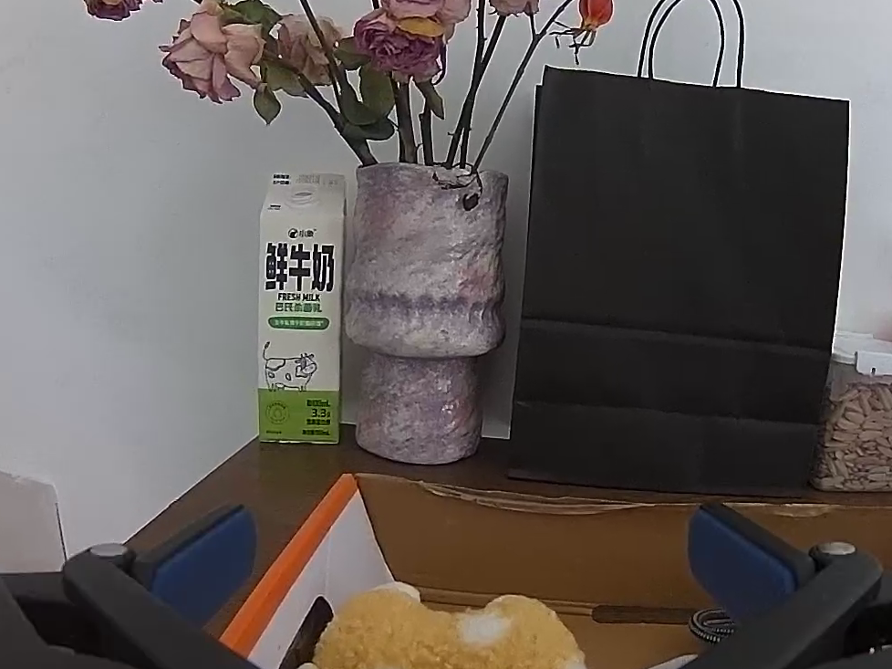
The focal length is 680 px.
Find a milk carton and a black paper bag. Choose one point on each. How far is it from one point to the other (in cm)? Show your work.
Milk carton: at (301, 309), depth ≈ 56.7 cm
Black paper bag: at (679, 286), depth ≈ 51.4 cm
Offset in the image plane ≈ 30.7 cm
Depth offset = 56.7 - 51.4 = 5.3 cm
Total distance = √(offset in the image plane² + depth offset²) = √(30.7² + 5.3²) = 31.2 cm
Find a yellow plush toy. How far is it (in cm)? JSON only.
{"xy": [451, 645], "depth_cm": 23.0}
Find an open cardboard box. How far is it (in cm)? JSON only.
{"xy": [532, 527], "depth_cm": 34.3}
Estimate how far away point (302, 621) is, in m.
0.24
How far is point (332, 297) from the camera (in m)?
0.57
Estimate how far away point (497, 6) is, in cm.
44.0
